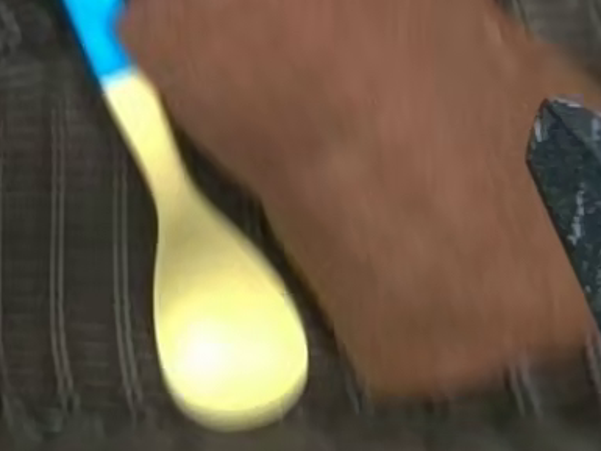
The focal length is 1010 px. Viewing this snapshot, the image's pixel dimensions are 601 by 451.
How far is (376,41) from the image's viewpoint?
0.24m

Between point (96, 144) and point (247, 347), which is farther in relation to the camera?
point (96, 144)

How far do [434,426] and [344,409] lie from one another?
2.6 cm

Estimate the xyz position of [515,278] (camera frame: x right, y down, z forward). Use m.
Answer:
(0.049, 0.012, 0.254)

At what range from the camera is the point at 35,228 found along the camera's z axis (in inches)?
12.59

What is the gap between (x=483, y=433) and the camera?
284mm

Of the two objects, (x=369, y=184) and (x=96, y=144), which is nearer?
(x=369, y=184)

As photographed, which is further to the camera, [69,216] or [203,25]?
[69,216]

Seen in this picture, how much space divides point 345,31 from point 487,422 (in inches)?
4.50

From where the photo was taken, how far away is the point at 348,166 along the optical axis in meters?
0.25

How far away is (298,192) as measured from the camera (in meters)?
0.26

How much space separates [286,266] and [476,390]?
0.202ft

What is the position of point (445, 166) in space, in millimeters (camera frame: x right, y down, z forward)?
(32, -14, 247)

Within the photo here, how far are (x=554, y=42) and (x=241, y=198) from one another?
104 mm

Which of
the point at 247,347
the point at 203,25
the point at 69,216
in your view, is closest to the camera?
the point at 203,25

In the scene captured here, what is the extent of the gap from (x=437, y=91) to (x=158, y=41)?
0.07 metres

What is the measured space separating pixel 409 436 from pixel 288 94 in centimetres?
9.8

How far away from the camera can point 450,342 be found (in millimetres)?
262

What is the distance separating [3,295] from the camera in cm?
31.4

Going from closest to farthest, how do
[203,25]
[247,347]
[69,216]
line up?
[203,25]
[247,347]
[69,216]

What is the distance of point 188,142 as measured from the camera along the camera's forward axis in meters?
0.29

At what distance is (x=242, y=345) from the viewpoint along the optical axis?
0.29 m

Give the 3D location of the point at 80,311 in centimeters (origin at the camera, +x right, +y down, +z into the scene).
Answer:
(-6.9, 2.7, 31.1)
